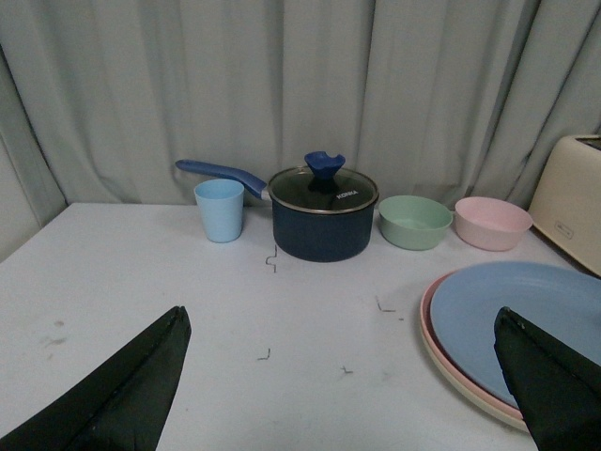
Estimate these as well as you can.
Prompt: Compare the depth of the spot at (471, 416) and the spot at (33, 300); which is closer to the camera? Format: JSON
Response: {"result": "spot at (471, 416)"}

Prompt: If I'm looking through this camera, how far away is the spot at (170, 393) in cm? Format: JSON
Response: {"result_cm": 9.0}

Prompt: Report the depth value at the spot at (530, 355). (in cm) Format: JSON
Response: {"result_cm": 8.5}

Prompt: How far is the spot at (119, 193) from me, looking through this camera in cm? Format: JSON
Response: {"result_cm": 69.3}

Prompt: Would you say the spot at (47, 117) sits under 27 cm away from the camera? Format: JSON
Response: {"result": false}

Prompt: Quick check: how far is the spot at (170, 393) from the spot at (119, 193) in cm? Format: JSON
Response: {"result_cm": 68.4}

